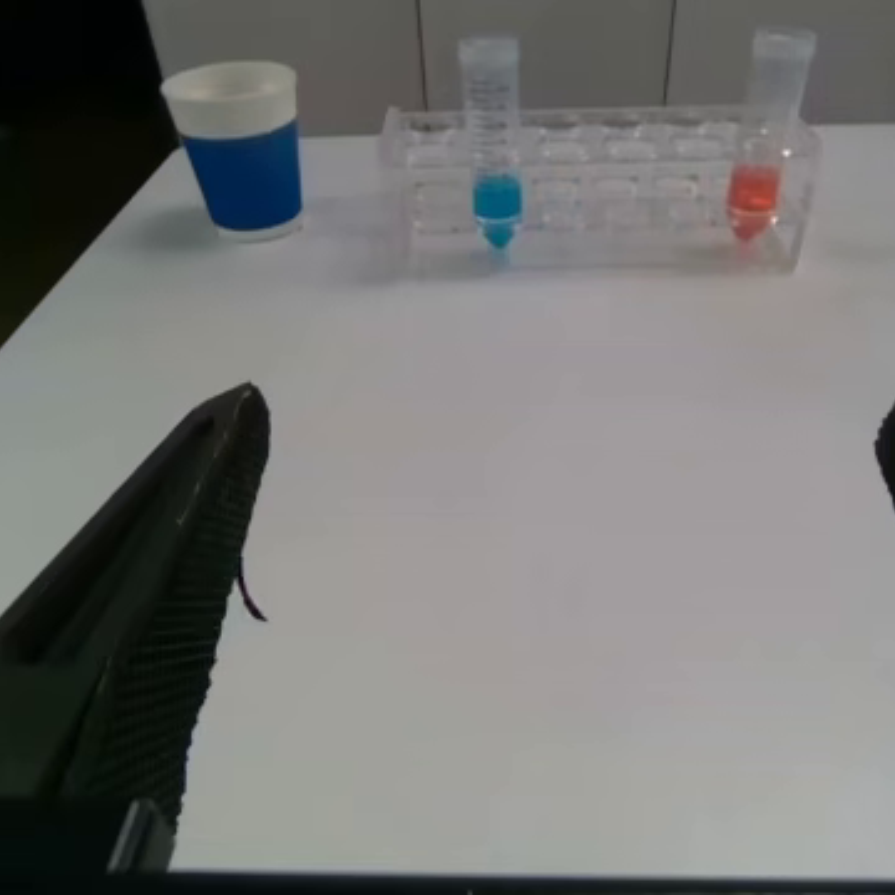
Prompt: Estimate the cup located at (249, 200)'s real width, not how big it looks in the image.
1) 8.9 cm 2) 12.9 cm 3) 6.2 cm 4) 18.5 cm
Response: 3

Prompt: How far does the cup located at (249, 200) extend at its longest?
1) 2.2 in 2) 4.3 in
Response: 2

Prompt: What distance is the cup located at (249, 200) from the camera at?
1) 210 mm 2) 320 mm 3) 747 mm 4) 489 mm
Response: 4

